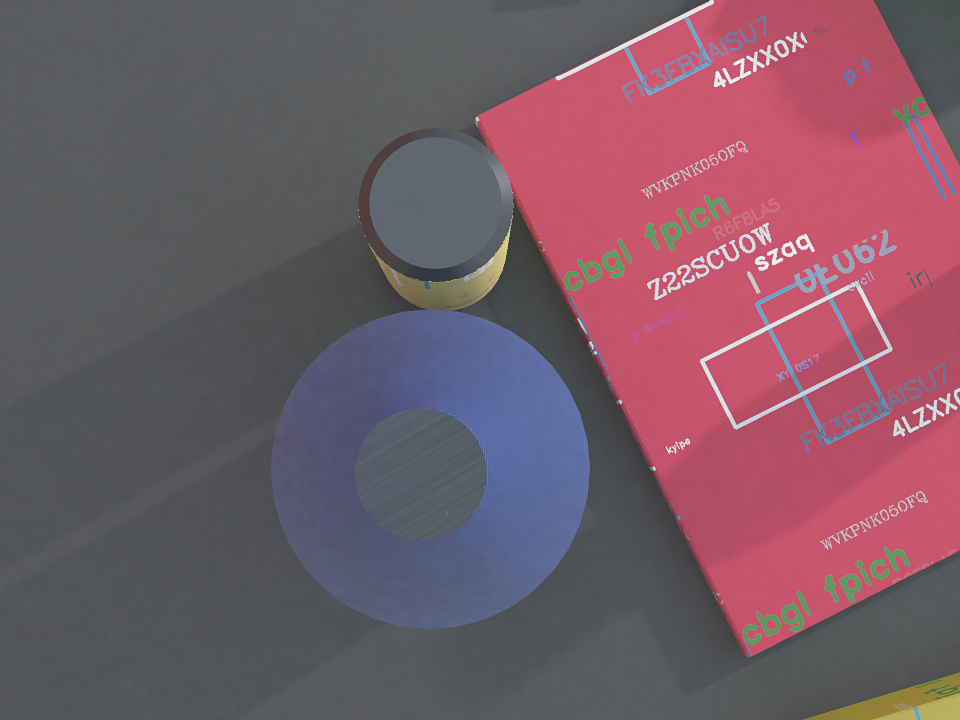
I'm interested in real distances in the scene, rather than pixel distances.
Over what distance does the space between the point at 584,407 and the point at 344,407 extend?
10.90 inches

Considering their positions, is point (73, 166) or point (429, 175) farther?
point (73, 166)

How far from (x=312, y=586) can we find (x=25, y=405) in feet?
0.468

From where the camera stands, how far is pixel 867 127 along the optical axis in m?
0.671

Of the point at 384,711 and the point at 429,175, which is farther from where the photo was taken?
the point at 384,711

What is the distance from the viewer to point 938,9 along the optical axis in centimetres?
68.6

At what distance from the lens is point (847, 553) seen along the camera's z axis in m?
0.662

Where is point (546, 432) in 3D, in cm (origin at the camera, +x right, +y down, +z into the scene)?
(1.7, 1.9, 42.3)

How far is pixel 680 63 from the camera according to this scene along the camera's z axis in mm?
672

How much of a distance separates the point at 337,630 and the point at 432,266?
0.647 ft

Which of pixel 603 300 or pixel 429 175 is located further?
pixel 603 300

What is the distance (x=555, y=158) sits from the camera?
0.669m

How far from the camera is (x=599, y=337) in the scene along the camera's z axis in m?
0.666

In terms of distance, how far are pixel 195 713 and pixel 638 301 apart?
252 mm

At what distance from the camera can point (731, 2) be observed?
0.673m

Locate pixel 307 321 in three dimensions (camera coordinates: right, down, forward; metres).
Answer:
(-0.073, -0.016, 0.679)

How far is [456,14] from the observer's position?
0.686 metres
